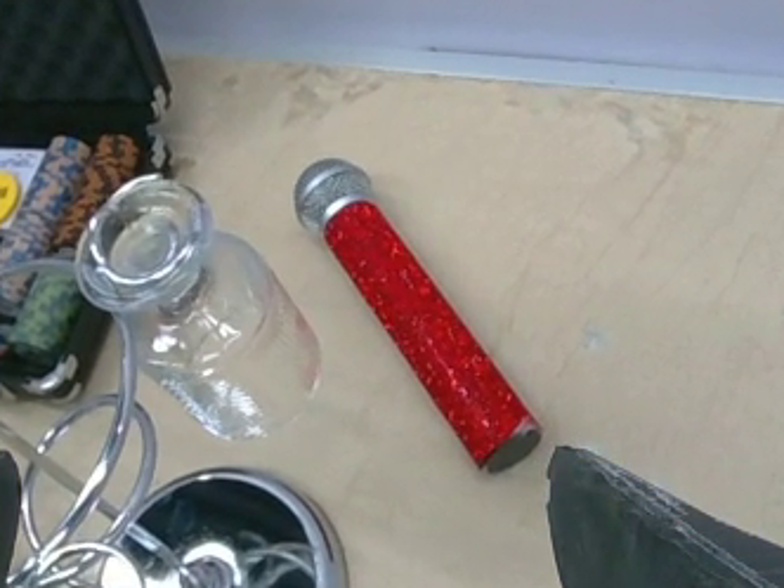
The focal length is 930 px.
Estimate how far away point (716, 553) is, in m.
0.10
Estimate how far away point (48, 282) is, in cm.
61.9
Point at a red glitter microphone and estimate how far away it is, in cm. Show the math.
Position in the image: (452, 367)
Edges: (389, 331), (443, 292)
Span in pixels = √((443 − 389)² + (331 − 292)²) = 67 px
Actual span ≈ 3.8 cm
Distance = focal length × actual span / span in pixels = 930 × 3.8 / 67 = 52.7 cm
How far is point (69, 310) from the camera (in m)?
0.61
